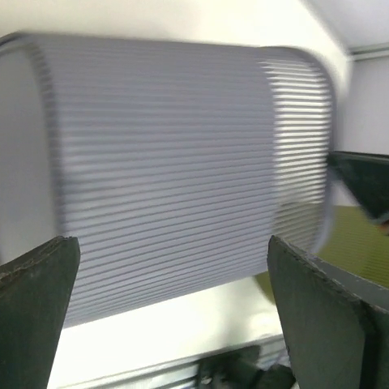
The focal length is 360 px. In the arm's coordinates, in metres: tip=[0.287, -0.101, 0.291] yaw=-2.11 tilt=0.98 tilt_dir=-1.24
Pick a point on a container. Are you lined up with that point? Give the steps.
Container: pixel (166, 162)
Where the gripper would land, going straight down: (72, 223)
Error right in the image ~ 0.066 m
Error up in the image ~ 0.032 m
Image right, in the arm's axes = (cos(yaw), sin(yaw)) = (cos(-2.11), sin(-2.11)) = (-0.513, -0.858)
Image up, in the arm's axes = (-sin(yaw), cos(yaw)) = (0.858, -0.513)
Move = error right * image right + error up * image up = 0.066 * (-0.513, -0.858) + 0.032 * (0.858, -0.513) = (-0.006, -0.073) m
Target = tip + move = (0.287, -0.101) + (-0.006, -0.073) = (0.281, -0.174) m
Distance to move = sqrt((-0.006)**2 + (-0.073)**2) = 0.073 m
Lined up (within 0.02 m)? 0.073 >= 0.02, so no
